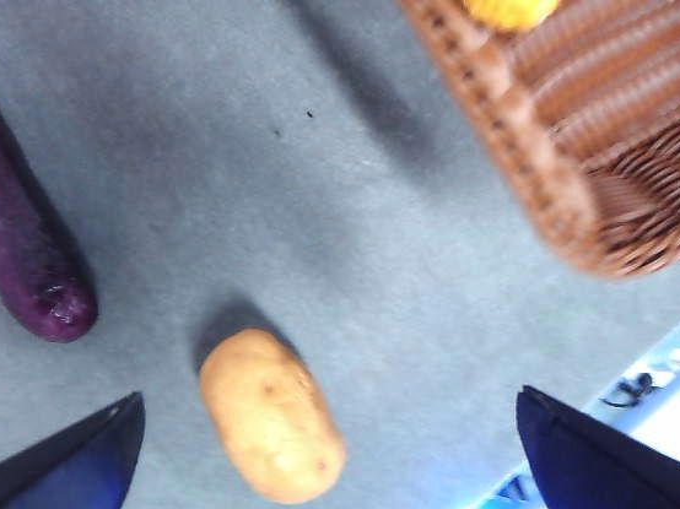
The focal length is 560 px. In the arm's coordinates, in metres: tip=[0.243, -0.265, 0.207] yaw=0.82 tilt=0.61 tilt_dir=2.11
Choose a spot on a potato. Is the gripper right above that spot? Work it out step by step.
Potato: at (273, 416)
Where the gripper would land: (278, 416)
Gap right in the image ≈ -0.003 m
Gap up in the image ≈ 0.000 m
Image right, in the arm's axes = (cos(yaw), sin(yaw)) = (cos(0.82), sin(0.82)) = (0.682, 0.731)
Image up, in the arm's axes = (-sin(yaw), cos(yaw)) = (-0.731, 0.682)
Move = gap right * image right + gap up * image up = -0.003 * (0.682, 0.731) + 0.000 * (-0.731, 0.682) = (-0.002, -0.002) m
Goal = tip + move = (0.243, -0.265) + (-0.002, -0.002) = (0.241, -0.267) m
Distance to move = sqrt((-0.002)^2 + (-0.002)^2) = 0.003 m
Lined up (within 0.02 m)? 0.003 < 0.02, so yes
